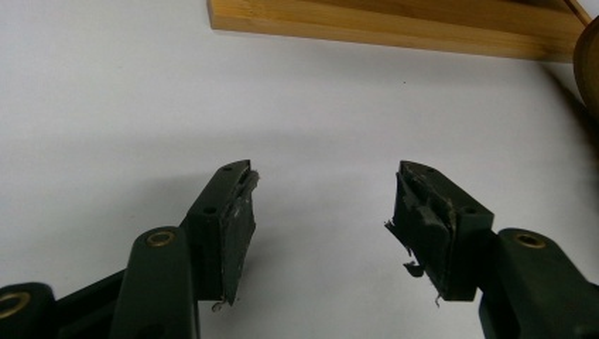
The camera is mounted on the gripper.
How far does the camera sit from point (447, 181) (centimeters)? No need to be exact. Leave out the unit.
9
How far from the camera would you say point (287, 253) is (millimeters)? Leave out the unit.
131
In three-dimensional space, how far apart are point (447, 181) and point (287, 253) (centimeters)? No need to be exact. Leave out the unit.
7
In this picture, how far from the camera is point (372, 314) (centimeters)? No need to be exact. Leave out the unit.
13
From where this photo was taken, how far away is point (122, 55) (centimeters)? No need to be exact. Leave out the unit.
14
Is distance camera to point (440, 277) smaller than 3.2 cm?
no
